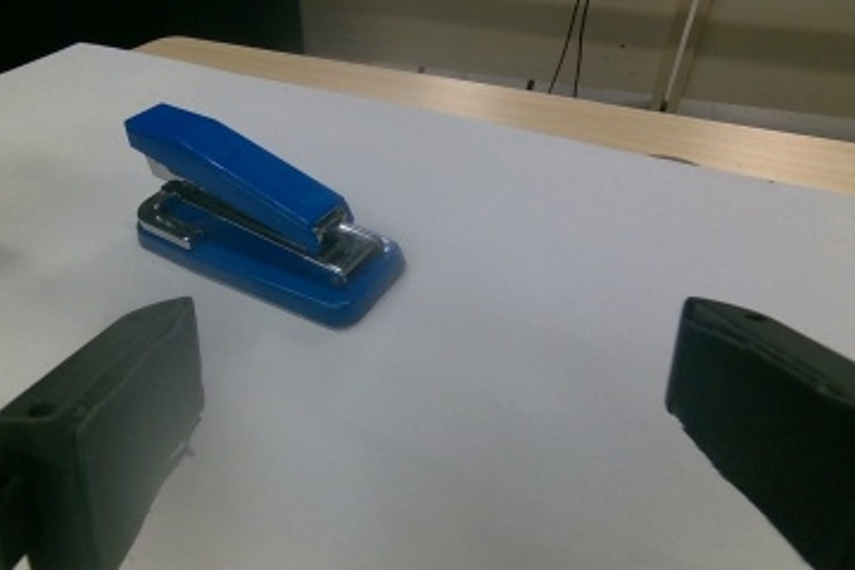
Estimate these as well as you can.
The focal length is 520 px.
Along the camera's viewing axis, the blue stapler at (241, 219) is 22.3cm out.
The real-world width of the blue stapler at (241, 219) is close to 5.9cm.
